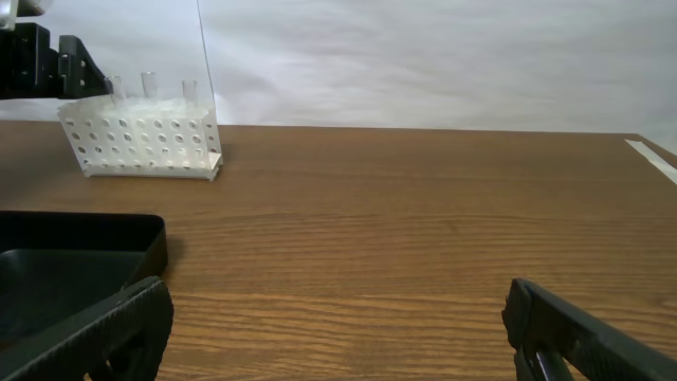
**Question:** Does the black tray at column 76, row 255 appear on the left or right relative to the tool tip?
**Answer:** I'd say left.

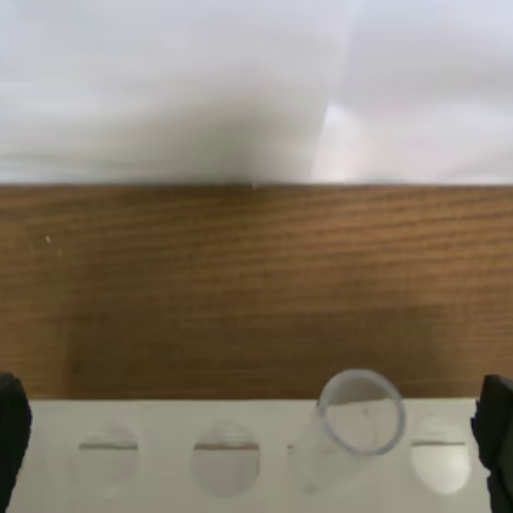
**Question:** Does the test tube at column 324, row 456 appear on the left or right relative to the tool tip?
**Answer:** I'd say right.

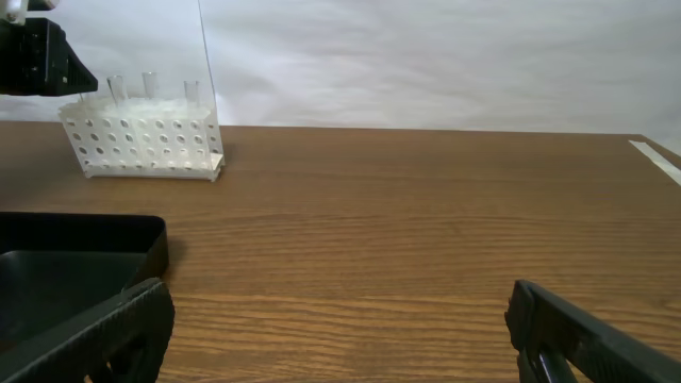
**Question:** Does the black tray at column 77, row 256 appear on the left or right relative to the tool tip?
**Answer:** I'd say left.

